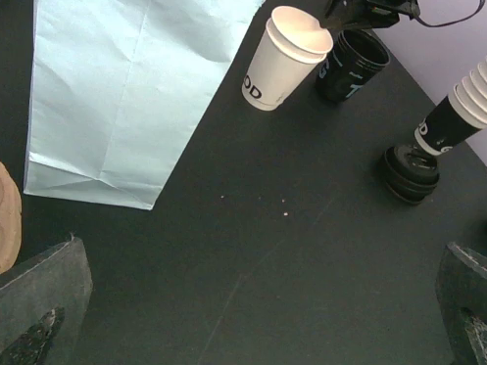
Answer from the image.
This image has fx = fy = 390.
**How should the TCP move vertically in its camera image, up or down, to point straight at the light blue paper bag at pixel (141, 25)?
[A] down [B] up**
B

**gripper to the light blue paper bag at pixel (141, 25): go left or go right?
[A] right [B] left**
B

**Could you estimate how far the light blue paper bag at pixel (141, 25) is from the camera?
[A] 21.1 cm [B] 97.9 cm [C] 58.7 cm [D] 35.2 cm**
A

